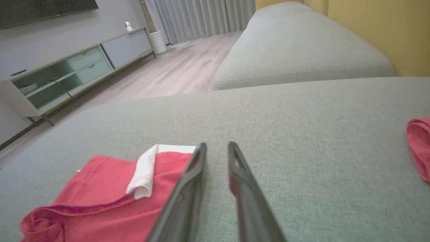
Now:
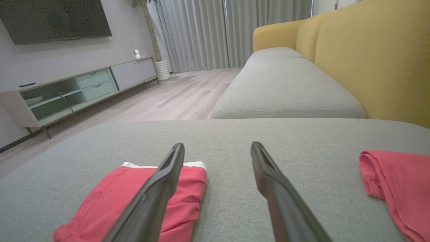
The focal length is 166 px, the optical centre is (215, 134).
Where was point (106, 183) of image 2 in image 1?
[79, 183]
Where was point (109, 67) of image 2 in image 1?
[100, 44]
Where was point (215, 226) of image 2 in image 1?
[217, 232]
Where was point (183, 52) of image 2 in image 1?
[178, 20]
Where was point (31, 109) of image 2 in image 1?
[28, 98]
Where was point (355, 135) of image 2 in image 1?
[393, 98]
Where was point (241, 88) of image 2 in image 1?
[244, 51]
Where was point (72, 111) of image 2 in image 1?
[69, 95]
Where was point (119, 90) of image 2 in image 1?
[114, 68]
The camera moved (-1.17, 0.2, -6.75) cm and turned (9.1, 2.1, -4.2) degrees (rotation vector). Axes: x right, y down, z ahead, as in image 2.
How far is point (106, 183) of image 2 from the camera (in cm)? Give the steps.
In image 1: (79, 183)
Lens distortion: small
With the camera's turn undone = (79, 183) rotated by (-9.1, -2.1, 4.2) degrees = (55, 204)
Parallax in x = 55 - 106 = -51 px
Pixels from centre = 55 - 215 = -160 px
Depth = (focal length * move right - pixels from centre * move ahead) / parallax = (166 * (-1.17) - (-160) * (-6.75)) / (-51) = (-194.22 - 1080) / (-51) = -1274.22 / (-51) = 25.0 cm
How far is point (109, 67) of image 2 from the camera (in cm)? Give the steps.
In image 1: (100, 44)
Lens distortion: small
With the camera's turn undone = (100, 44) rotated by (-9.1, -2.1, 4.2) degrees = (105, 66)
Parallax in x = 105 - 109 = -4 px, too small to triangulate
Depth: about 209.6 cm
